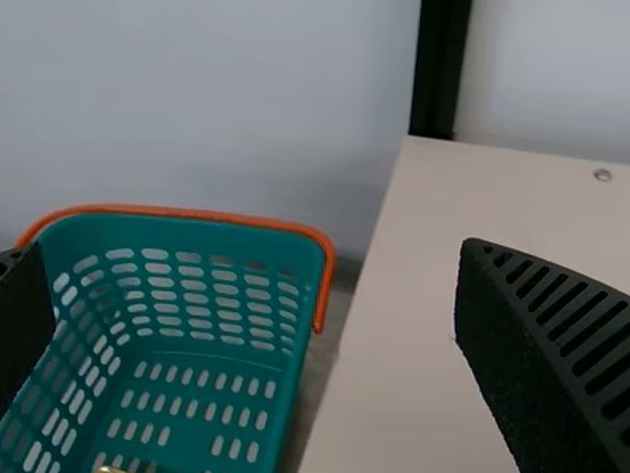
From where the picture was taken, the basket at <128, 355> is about 654 millimetres away.
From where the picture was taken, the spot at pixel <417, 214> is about 491 millimetres away.
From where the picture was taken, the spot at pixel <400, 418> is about 370 millimetres away.
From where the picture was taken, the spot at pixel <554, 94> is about 556 millimetres away.
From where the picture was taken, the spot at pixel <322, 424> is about 367 millimetres away.
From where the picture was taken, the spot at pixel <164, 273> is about 603 millimetres away.
